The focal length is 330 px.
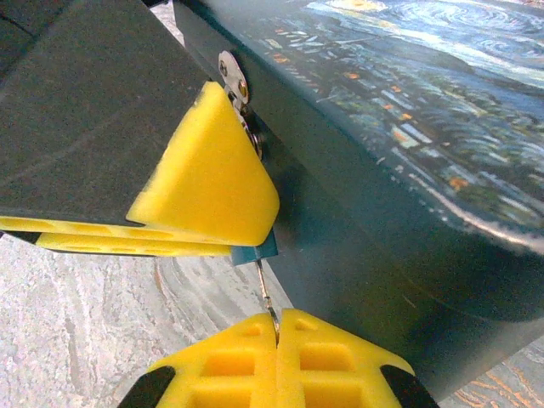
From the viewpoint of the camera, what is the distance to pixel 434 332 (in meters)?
0.064

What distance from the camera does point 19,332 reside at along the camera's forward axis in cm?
19.5

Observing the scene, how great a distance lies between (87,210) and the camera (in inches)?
2.24

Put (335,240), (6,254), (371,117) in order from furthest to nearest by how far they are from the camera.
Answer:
(6,254)
(335,240)
(371,117)

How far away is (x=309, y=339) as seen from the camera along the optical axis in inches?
2.92

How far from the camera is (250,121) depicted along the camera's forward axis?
10.4 cm

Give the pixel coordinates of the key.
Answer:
(265,293)

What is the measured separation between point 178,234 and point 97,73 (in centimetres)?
3.5

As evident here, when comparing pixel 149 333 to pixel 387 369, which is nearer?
pixel 387 369

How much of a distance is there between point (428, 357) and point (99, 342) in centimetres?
17.3

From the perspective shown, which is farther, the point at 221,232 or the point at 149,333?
the point at 149,333

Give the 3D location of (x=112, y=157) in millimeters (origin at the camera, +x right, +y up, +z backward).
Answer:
(-29, 9, -60)

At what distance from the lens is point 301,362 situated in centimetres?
7.1

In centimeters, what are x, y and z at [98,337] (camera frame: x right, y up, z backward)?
(-9.6, -7.3, -18.1)

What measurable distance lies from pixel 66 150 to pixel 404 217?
2.31 inches

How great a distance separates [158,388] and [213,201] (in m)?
0.037

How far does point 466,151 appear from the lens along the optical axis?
5.2 cm

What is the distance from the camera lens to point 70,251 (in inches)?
4.26
